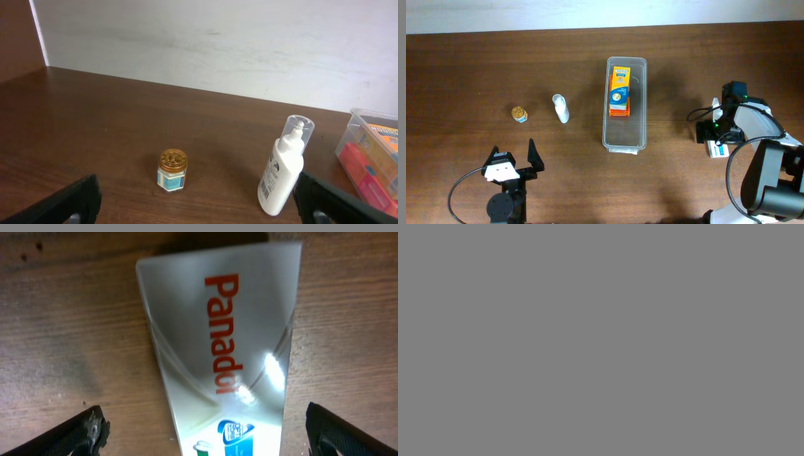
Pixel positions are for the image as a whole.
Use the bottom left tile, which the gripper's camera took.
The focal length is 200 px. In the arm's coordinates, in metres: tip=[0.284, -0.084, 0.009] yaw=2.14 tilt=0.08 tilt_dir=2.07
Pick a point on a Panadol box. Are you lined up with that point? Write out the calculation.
Panadol box: at (218, 325)
Spot straight below the gripper: (196, 417)
Gap right in the image ≈ 0.008 m
Gap up in the image ≈ 0.047 m
Image right, in the arm's axes = (cos(yaw), sin(yaw)) = (cos(2.14), sin(2.14)) = (-0.539, 0.842)
Image up, in the arm's axes = (-sin(yaw), cos(yaw)) = (-0.842, -0.539)
Move = gap right × image right + gap up × image up = 0.008 × (-0.539, 0.842) + 0.047 × (-0.842, -0.539) = (-0.044, -0.019) m
New position = tip + move = (0.284, -0.084) + (-0.044, -0.019) = (0.240, -0.103) m
Length of the move = √((-0.044)² + (-0.019)²) = 0.048 m
Lined up (within 0.02 m)? 0.048 ≥ 0.02, so no
